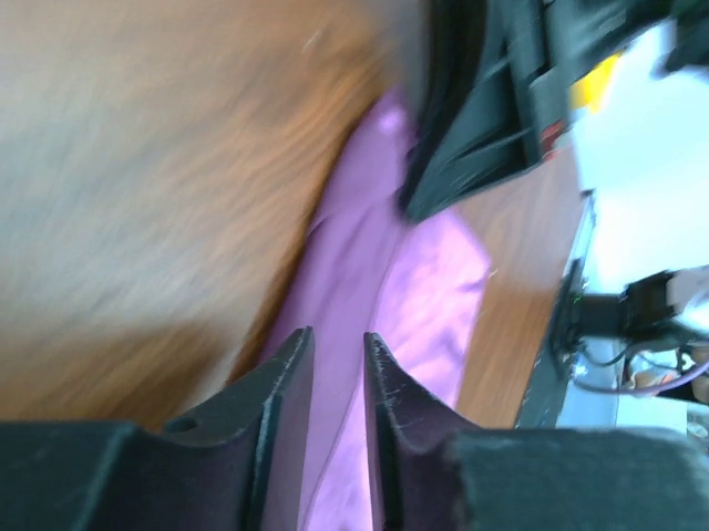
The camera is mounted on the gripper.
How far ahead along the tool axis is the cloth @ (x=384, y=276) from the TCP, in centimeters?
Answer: 7.8cm more.
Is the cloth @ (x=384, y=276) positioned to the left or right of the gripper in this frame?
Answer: I'd say right.
